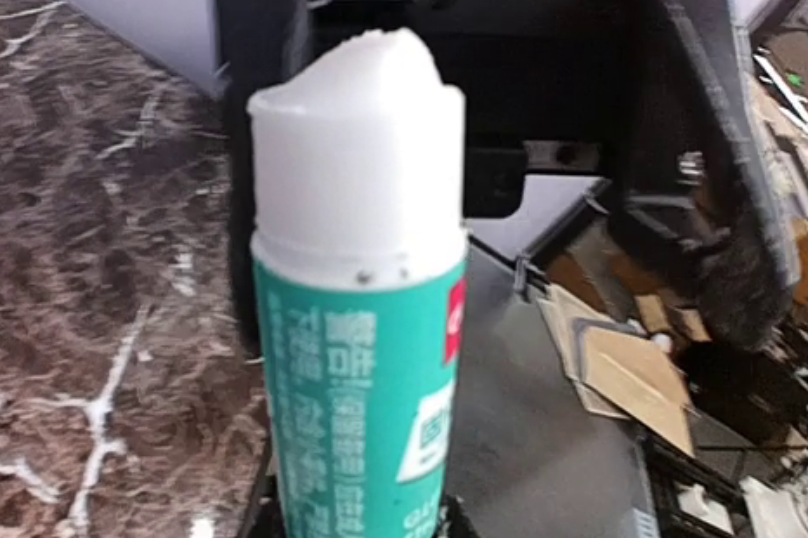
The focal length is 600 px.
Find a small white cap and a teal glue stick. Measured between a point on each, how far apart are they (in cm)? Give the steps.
Small white cap: pixel (359, 136), depth ~ 5.2 cm
Teal glue stick: pixel (359, 233), depth ~ 5.4 cm
Offset across the image ~ 0.9 cm
Depth offset = 5.4 - 5.2 = 0.2 cm
Distance = sqrt(offset across the image**2 + depth offset**2) = sqrt(0.9**2 + 0.2**2) = 0.9 cm
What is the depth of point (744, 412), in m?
2.953
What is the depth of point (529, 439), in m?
0.566
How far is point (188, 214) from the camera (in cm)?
51.3
